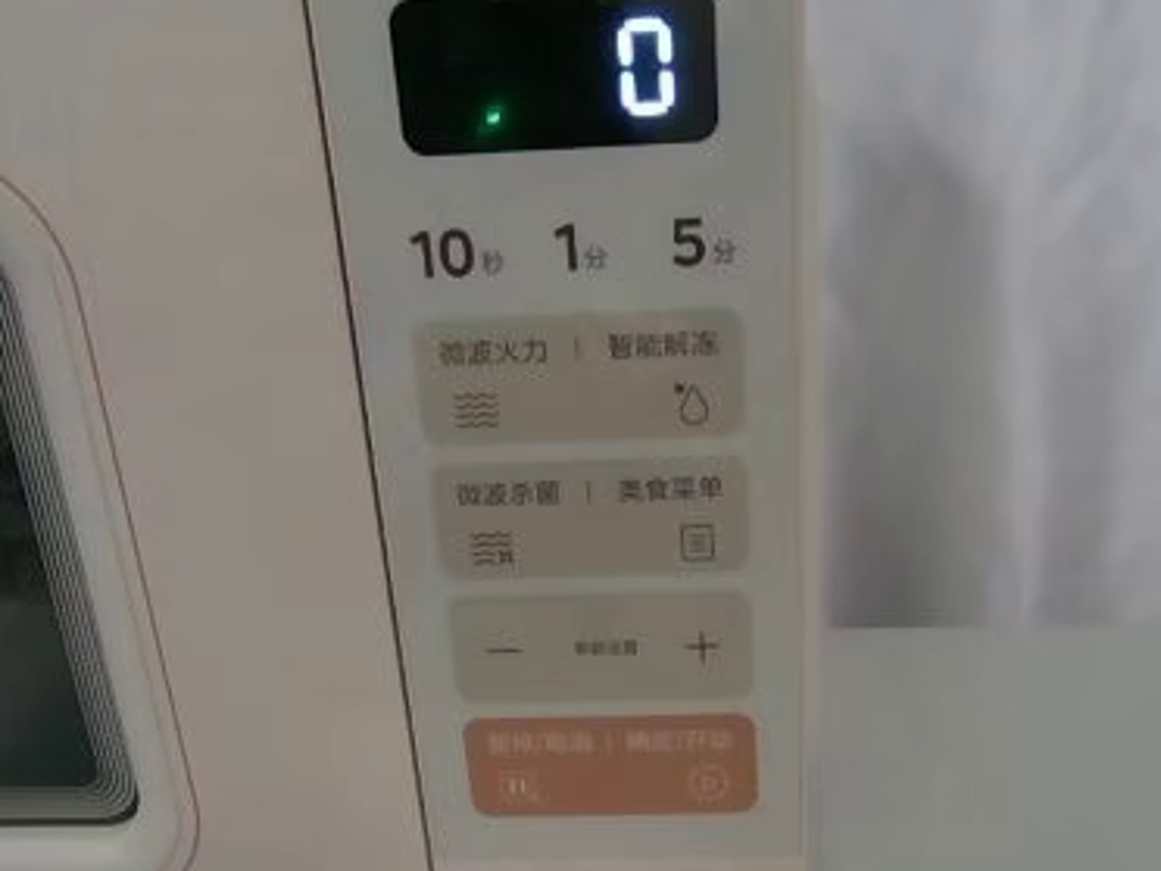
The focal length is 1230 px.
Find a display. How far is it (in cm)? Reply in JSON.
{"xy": [557, 76], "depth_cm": 20.0}
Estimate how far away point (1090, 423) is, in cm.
56.7
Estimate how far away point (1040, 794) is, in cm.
39.5
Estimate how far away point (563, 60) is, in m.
0.199
